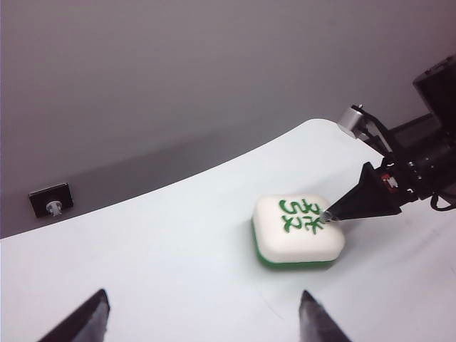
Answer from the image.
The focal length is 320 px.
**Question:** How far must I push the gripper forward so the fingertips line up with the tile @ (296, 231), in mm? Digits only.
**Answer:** 228

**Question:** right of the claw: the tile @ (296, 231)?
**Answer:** Yes

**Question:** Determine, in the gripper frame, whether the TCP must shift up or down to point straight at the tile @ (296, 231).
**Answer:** down

